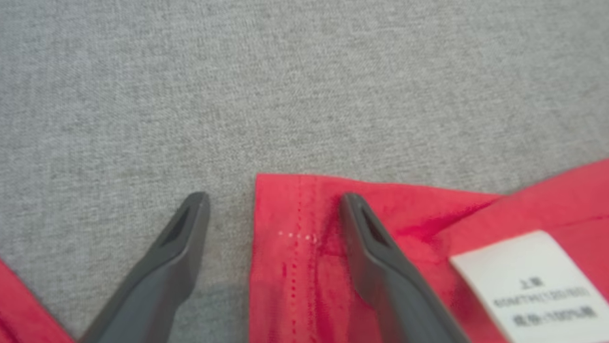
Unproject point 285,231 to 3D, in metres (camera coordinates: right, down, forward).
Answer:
(-0.006, 0.017, 0.096)

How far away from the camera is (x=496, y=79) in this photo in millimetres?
134

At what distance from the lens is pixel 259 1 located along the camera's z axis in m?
0.131

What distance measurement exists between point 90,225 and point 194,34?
0.251ft

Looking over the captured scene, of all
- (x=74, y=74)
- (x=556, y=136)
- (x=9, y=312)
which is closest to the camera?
(x=9, y=312)

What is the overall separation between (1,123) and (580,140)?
20.2 centimetres

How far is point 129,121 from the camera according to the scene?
0.103 meters

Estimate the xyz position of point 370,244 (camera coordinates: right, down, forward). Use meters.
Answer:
(0.016, 0.018, 0.083)

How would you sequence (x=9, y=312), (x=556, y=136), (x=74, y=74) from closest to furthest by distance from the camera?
1. (x=9, y=312)
2. (x=74, y=74)
3. (x=556, y=136)

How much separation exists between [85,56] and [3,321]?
88 mm

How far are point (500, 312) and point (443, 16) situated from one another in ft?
0.377

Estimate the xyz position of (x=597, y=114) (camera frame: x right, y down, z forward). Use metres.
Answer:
(0.112, -0.022, 0.136)

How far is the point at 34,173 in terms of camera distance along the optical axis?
3.60 inches

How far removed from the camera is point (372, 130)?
116 millimetres

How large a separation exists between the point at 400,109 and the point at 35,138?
0.122m

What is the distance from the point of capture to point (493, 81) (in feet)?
0.437

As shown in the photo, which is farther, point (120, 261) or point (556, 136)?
point (556, 136)

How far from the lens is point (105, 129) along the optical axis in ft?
0.330

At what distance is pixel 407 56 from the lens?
0.430 feet

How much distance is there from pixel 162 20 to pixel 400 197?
10.6 cm

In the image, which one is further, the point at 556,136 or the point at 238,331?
the point at 556,136

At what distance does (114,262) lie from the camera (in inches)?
3.43

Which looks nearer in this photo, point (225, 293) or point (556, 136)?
point (225, 293)
